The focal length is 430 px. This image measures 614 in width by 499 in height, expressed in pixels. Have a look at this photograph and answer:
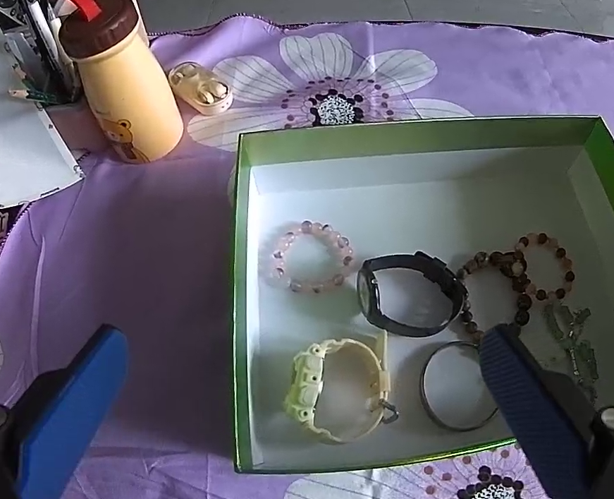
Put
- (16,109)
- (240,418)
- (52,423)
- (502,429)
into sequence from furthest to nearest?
1. (16,109)
2. (502,429)
3. (240,418)
4. (52,423)

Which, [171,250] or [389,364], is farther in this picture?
[171,250]

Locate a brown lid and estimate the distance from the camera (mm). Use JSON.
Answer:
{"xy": [101, 29], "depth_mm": 245}

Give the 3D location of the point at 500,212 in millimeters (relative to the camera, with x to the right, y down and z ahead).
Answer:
(152, -27, 316)

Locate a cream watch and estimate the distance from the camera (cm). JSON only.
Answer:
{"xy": [338, 389], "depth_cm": 26.6}

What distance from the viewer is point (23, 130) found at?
307 millimetres

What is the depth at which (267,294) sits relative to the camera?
299mm

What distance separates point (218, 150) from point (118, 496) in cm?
28.5

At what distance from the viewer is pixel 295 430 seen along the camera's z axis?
25.7 cm

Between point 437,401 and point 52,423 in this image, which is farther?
point 437,401

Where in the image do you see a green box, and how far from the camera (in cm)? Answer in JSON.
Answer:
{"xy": [241, 250], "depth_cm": 25.2}

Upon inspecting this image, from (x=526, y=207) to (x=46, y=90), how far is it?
1.392 feet

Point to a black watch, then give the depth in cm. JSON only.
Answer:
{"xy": [412, 294], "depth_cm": 29.3}

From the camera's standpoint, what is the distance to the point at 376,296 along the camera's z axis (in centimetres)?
26.5

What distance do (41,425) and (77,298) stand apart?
10.52 inches

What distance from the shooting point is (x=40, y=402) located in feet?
0.243

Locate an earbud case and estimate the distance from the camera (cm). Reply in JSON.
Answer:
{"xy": [201, 85], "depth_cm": 37.6}

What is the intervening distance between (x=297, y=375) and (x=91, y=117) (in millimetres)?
268

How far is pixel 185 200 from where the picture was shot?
33.9 cm

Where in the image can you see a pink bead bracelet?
[311,259]

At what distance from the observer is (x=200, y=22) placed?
1177 mm

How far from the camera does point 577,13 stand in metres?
1.164

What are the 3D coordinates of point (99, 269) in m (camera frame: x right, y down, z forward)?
(-0.163, 0.019, 0.314)
